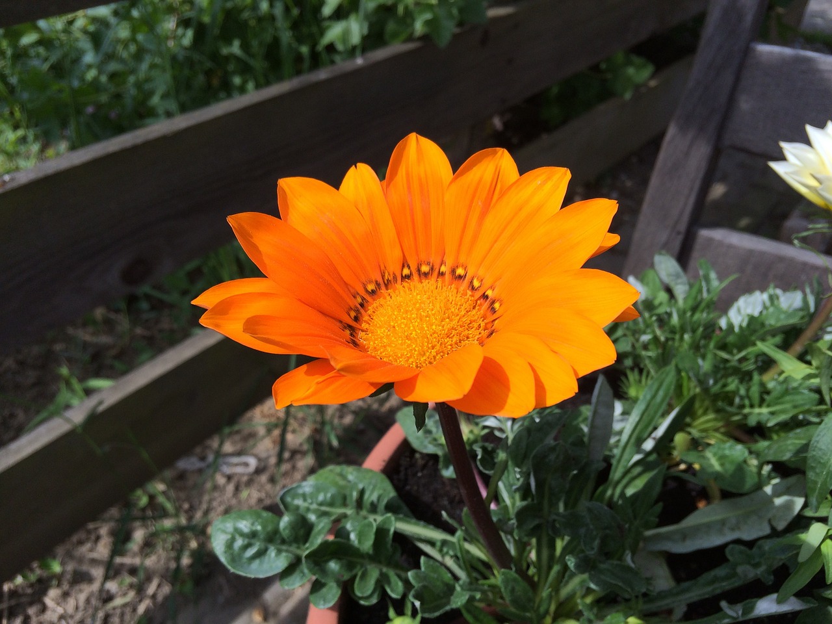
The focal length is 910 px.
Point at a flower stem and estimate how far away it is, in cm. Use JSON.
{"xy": [471, 487], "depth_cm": 18.1}
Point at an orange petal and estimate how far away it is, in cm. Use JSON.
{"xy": [575, 294], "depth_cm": 15.7}
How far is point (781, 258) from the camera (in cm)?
30.9
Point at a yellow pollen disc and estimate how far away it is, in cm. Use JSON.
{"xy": [420, 324], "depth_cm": 17.9}
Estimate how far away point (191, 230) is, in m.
0.30
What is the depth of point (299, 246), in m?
0.17
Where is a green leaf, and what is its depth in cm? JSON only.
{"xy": [732, 519], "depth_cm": 21.6}
